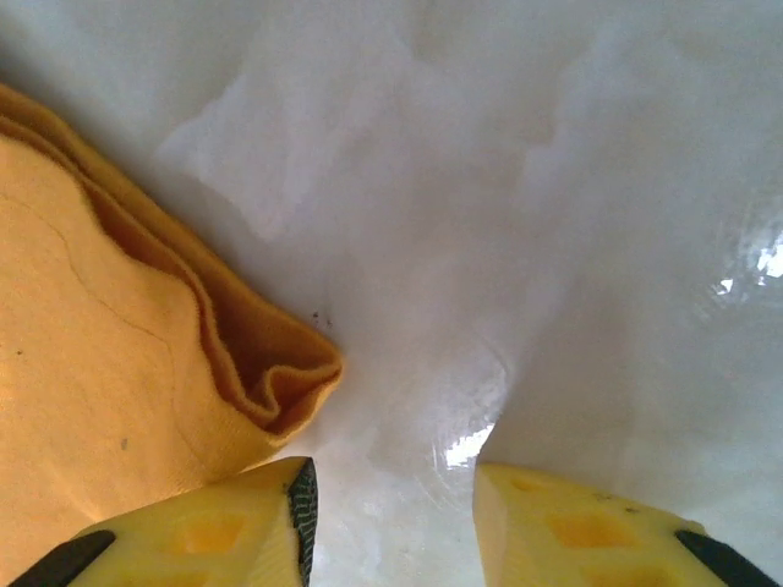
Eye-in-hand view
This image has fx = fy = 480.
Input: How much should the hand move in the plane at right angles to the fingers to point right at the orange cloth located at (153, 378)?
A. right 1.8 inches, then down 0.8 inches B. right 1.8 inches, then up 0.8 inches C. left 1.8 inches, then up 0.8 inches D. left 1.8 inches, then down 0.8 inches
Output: C. left 1.8 inches, then up 0.8 inches
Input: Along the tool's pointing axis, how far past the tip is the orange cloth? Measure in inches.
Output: 0.2 inches
